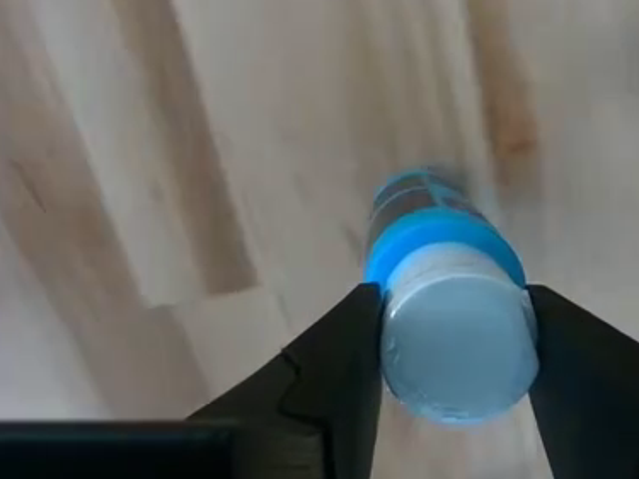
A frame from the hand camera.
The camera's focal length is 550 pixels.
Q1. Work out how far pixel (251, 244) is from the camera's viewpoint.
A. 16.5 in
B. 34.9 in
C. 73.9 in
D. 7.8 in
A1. D

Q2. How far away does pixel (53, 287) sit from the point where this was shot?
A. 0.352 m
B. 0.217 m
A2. B

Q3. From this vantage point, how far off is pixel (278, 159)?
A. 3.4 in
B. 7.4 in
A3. B

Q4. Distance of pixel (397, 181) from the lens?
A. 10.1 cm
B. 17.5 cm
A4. B

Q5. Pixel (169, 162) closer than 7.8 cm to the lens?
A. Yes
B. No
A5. B

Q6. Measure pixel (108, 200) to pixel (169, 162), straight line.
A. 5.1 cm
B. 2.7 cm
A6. B

